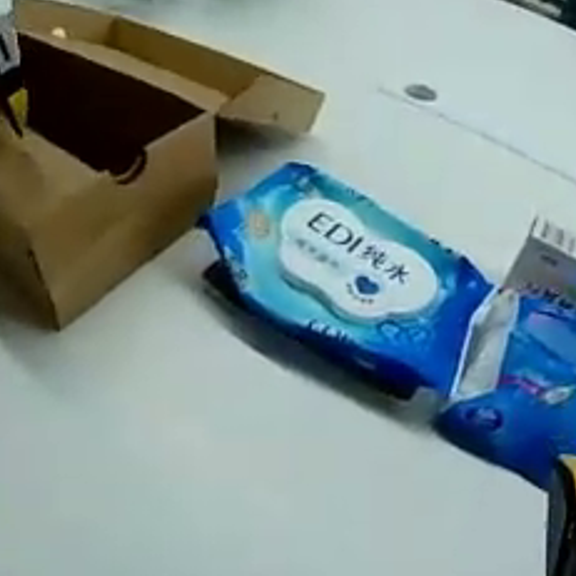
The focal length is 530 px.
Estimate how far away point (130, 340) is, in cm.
31.6
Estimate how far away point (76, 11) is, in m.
0.531
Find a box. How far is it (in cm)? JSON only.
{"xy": [554, 268], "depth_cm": 31.4}
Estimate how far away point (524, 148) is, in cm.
50.7
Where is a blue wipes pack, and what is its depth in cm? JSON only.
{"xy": [355, 285], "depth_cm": 31.2}
